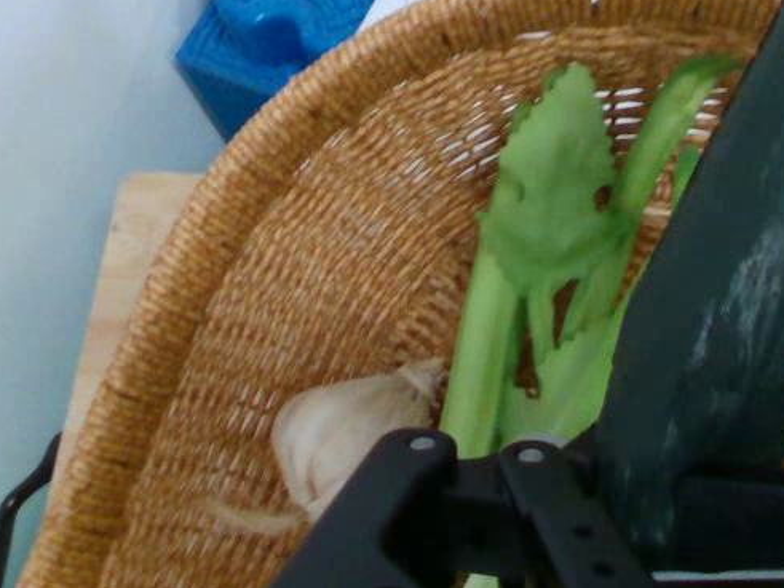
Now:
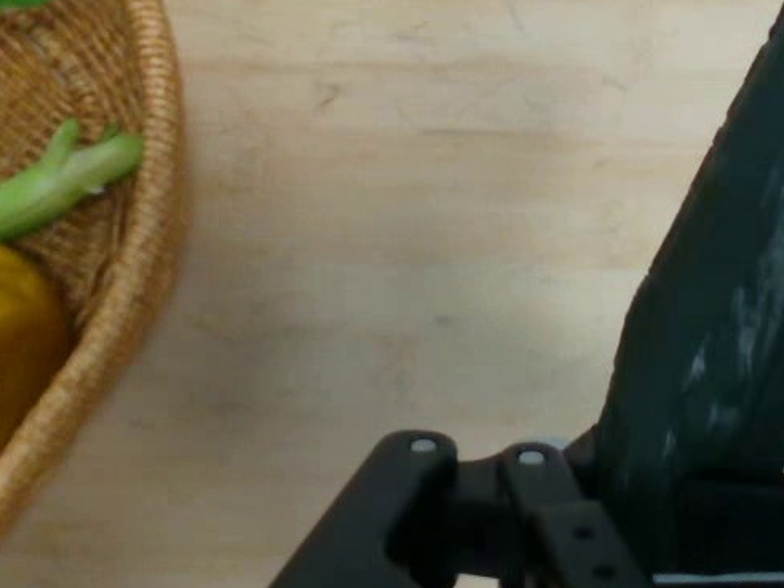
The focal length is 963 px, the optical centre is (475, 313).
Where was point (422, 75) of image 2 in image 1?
out of view
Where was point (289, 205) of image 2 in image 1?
out of view
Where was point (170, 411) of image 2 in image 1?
out of view
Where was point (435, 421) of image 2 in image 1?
out of view
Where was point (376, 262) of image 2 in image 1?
out of view
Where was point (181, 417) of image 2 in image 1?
out of view
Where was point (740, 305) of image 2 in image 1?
moved
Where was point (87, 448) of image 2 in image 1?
out of view
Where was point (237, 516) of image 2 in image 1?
out of view
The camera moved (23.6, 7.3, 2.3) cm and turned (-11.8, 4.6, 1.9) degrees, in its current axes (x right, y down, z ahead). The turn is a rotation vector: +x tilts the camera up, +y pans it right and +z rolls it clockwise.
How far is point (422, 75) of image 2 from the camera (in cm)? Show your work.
In image 1: out of view, so can't triangulate
Estimated depth ≈ 35.0 cm
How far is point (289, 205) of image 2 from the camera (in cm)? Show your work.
In image 1: out of view, so can't triangulate
Estimated depth ≈ 34.0 cm
